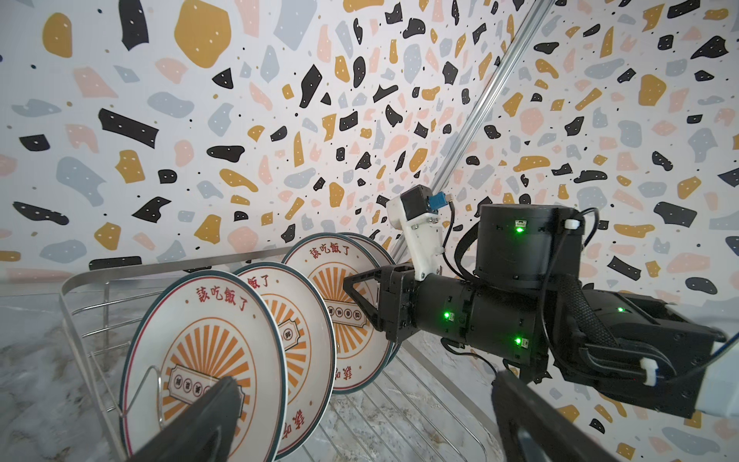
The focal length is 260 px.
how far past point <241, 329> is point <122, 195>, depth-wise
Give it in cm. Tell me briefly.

Point <122, 195> is farther from the camera than point <241, 329> by 11.8 centimeters.

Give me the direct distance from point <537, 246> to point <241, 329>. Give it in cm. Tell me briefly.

A string stretched from point <537, 246> to point <241, 329> would measure 24.8 centimeters.

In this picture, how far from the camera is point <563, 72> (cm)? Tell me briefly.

Point <563, 72> is at a depth of 61.7 centimeters.

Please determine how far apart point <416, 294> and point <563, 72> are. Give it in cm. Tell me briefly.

Point <563, 72> lies at a distance from point <416, 294> of about 69.8 centimeters.

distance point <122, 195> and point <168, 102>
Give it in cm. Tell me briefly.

In the real scene, point <122, 195> and point <168, 102> are separated by 13.0 centimeters, point to point.

